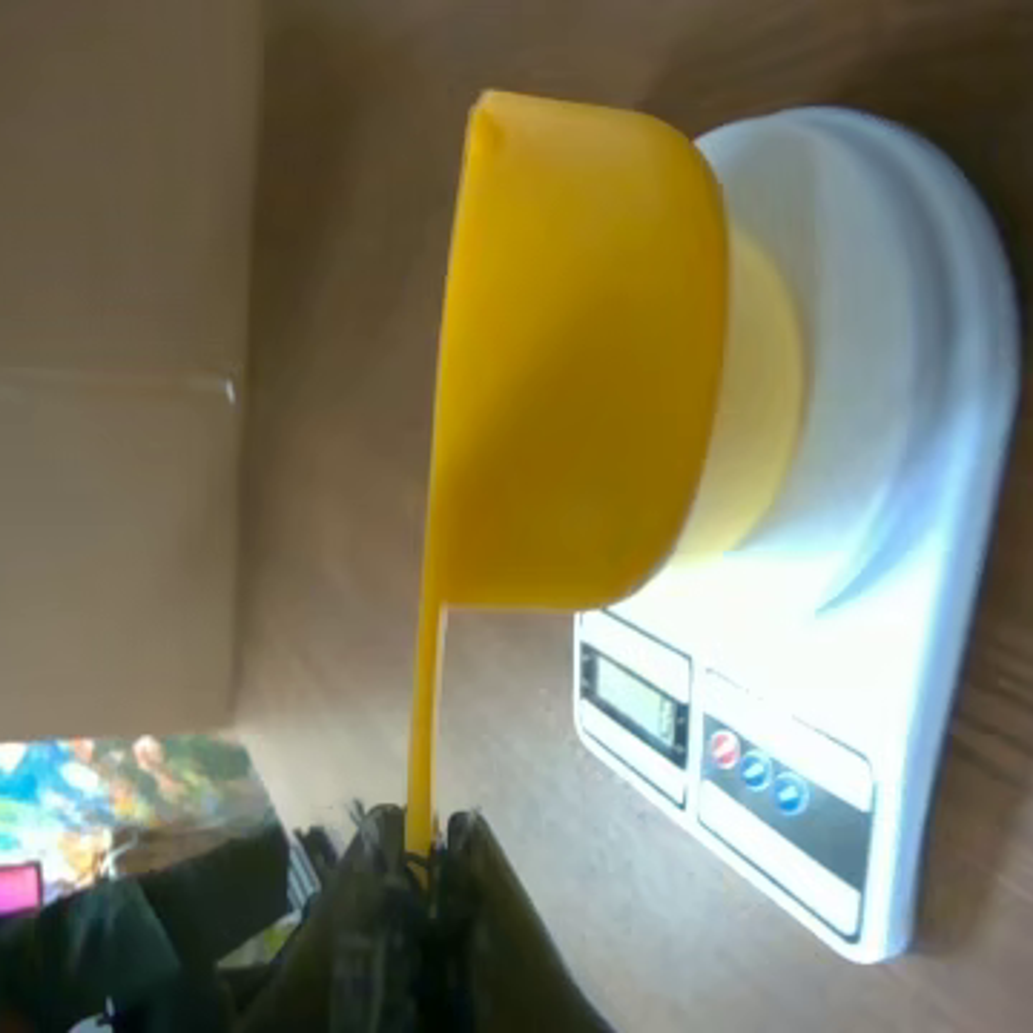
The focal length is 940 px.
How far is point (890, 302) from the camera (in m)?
0.210
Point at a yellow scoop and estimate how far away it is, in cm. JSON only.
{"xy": [583, 406], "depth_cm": 9.3}
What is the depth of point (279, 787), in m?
0.882
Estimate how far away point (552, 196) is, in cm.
9.3
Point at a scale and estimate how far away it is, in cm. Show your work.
Pixel: (770, 670)
Edge pixels: (727, 862), (873, 118)
Apparent size = √((873 − 727)² + (862 − 118)²) = 758 px
Physical size ≈ 21.6 cm
Depth = focal length × physical size / apparent size = 940 × 21.6 / 758 = 26.8 cm
